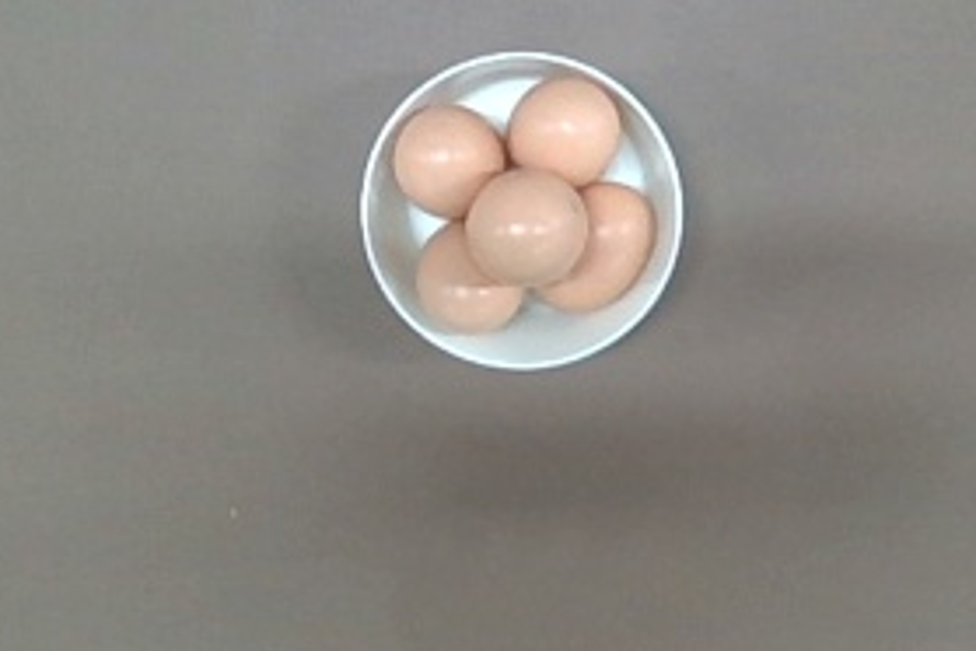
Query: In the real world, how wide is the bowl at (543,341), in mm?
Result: 120 mm
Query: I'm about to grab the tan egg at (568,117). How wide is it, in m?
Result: 0.039 m
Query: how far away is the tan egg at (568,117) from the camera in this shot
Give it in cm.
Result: 49.4 cm
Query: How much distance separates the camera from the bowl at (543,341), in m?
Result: 0.521 m
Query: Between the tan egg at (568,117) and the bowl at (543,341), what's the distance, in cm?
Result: 8.8 cm
